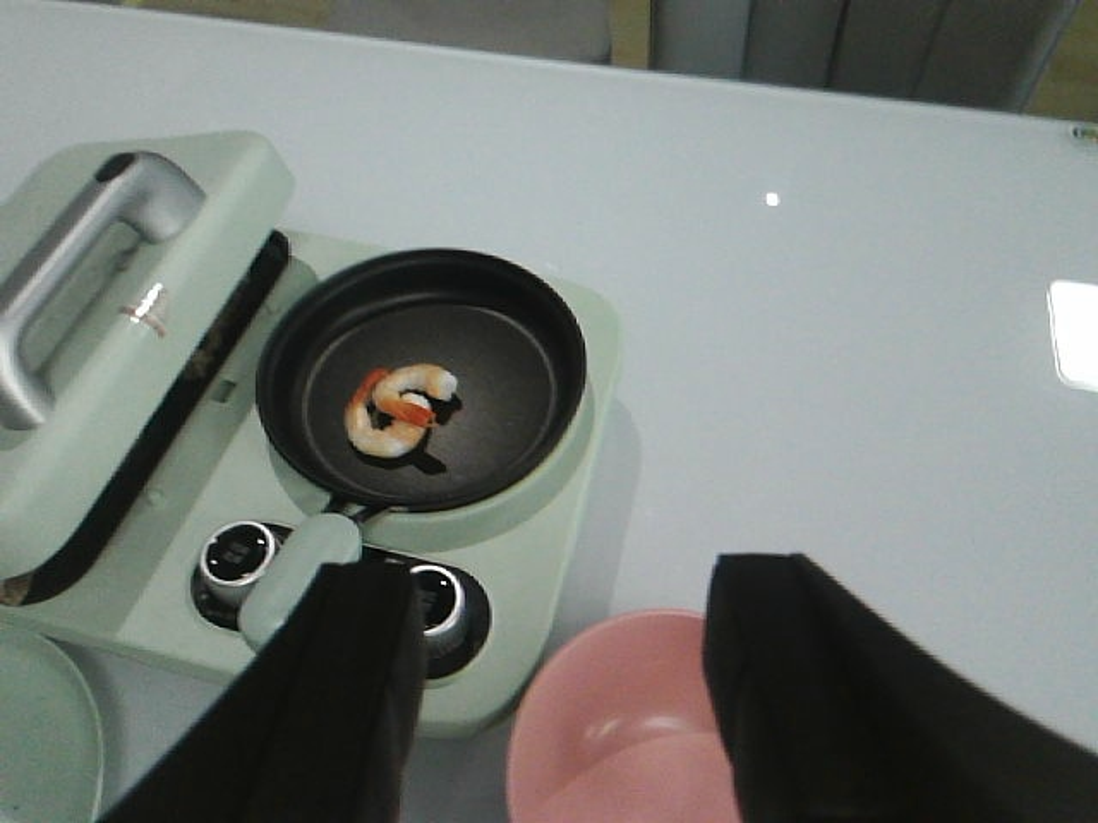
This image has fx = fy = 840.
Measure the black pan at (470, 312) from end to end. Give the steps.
Actual size ≈ 16.1 cm
Edge pixels: (258, 395), (583, 366)
Size in the image = √((583 − 258)² + (395 − 366)²) = 326 px
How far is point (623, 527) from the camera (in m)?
0.457
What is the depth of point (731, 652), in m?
0.099
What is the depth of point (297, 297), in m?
0.483
